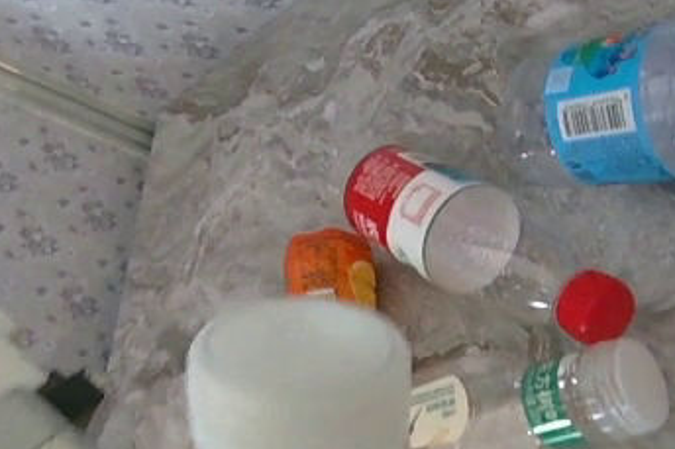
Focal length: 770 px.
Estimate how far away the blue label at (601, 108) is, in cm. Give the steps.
Real size ≈ 6.4 cm
Opposite edges: (588, 42), (617, 181)
Apparent size = √((617 − 588)² + (181 − 42)²) = 142 px
Distance from the camera = focal length × real size / apparent size = 770 × 6.4 / 142 = 34.7 cm
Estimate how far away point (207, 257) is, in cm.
74.3
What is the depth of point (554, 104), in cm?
35.2
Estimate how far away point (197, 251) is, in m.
0.764
